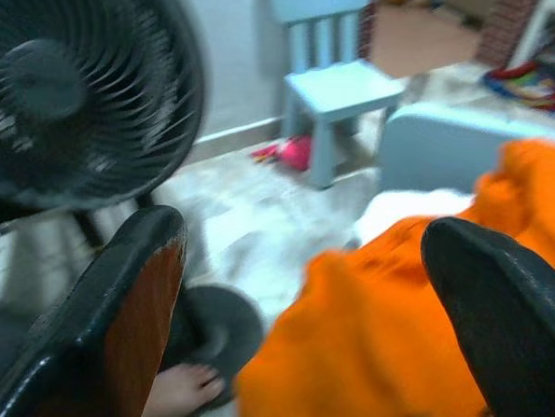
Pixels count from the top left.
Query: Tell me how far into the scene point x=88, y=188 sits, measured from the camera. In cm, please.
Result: 40.2 cm
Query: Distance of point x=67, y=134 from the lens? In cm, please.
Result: 37.0 cm
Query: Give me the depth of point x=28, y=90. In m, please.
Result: 0.333 m
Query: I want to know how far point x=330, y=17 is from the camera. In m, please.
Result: 1.235 m
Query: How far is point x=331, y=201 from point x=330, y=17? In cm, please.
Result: 60.5 cm
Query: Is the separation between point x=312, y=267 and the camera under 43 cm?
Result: Yes
